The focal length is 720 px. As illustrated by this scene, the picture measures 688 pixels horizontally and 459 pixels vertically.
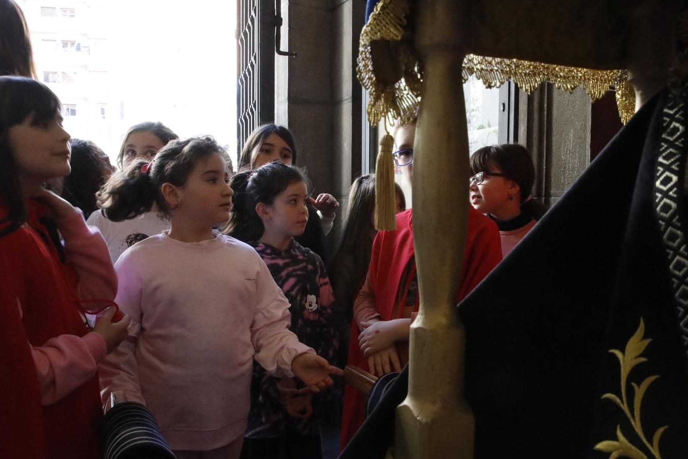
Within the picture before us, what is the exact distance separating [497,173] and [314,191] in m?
2.43

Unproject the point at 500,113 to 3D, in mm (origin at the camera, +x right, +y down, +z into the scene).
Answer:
(634, -468, 2915)

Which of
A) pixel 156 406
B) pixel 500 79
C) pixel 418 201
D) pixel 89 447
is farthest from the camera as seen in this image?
pixel 156 406

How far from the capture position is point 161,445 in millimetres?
1311

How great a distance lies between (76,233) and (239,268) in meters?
0.45

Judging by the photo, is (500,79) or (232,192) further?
(232,192)

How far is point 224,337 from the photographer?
196cm

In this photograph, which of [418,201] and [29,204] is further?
[29,204]

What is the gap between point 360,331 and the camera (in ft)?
7.44

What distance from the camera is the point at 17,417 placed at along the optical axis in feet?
4.60

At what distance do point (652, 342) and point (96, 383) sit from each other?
131cm

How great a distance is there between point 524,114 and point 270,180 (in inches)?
41.2

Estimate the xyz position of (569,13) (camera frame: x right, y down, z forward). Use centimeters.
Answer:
(34, -33, 110)

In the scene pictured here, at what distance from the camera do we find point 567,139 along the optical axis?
2.69 m

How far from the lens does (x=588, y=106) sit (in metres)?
2.57

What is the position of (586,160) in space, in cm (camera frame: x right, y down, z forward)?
(89, -25, 260)

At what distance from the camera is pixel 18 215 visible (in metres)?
1.54

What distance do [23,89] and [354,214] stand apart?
1261mm

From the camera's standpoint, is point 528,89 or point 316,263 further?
point 316,263

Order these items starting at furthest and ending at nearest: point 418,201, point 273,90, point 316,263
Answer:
point 273,90
point 316,263
point 418,201

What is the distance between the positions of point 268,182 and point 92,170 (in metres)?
0.97

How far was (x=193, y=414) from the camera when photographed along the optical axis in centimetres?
192

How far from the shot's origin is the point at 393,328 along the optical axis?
1.89 meters
